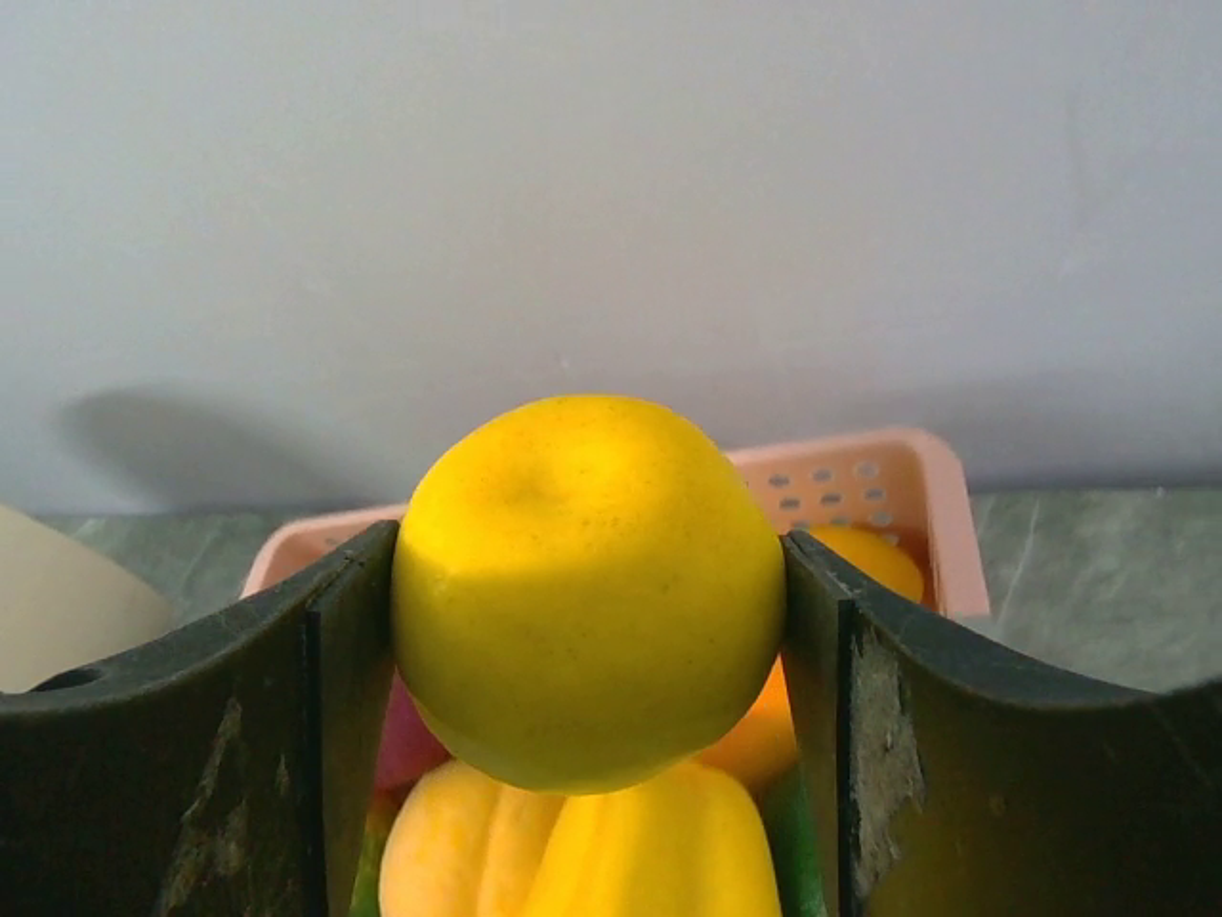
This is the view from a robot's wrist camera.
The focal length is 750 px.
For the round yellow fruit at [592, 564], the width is 6.4 cm.
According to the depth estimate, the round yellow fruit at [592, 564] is 11.1 cm from the camera.
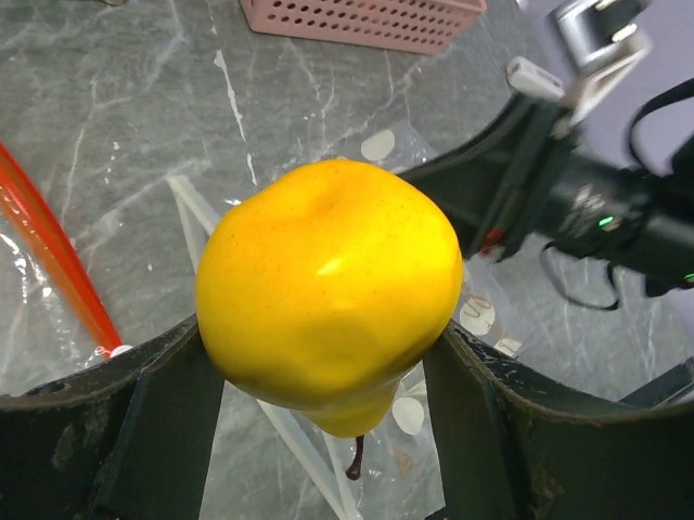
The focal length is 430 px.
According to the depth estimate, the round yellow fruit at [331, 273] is 9.4 cm from the camera.
